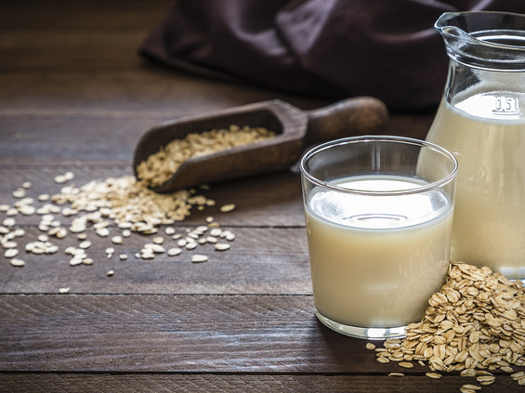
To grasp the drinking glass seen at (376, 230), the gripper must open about 7.3 cm.
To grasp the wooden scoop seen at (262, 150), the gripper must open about 4.9 cm.
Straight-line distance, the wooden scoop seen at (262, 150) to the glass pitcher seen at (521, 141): 23.6 cm.
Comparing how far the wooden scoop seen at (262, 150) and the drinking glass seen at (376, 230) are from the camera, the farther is the wooden scoop.
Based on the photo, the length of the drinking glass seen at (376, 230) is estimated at 10.5 cm.
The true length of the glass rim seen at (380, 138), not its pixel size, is 8.0 cm.
